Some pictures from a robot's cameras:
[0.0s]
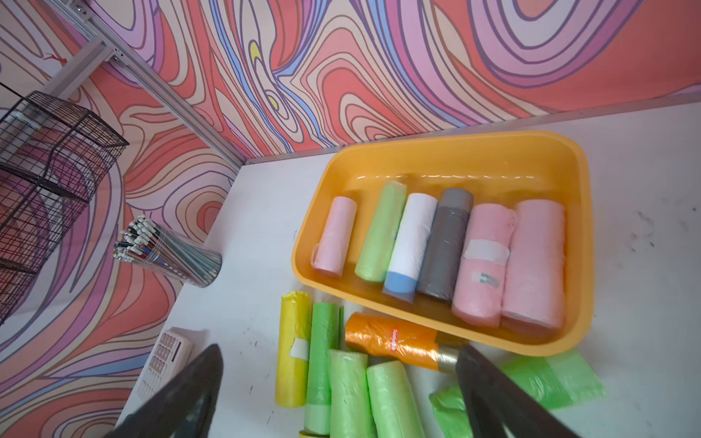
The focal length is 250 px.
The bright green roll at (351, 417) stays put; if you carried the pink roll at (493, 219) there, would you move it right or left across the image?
left

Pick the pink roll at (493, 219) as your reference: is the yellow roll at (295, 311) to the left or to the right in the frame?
left

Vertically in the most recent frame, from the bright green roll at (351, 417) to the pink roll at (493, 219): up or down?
up

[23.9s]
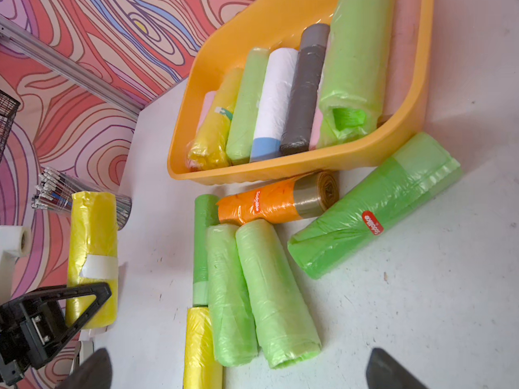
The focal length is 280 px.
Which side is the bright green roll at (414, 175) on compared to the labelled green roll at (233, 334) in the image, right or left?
right

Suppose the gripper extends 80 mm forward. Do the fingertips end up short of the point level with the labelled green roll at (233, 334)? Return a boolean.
true

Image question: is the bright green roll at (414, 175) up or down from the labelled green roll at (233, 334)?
up

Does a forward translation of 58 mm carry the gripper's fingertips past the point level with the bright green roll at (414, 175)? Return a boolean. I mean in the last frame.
false

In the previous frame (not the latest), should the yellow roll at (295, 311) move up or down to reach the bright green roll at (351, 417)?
down

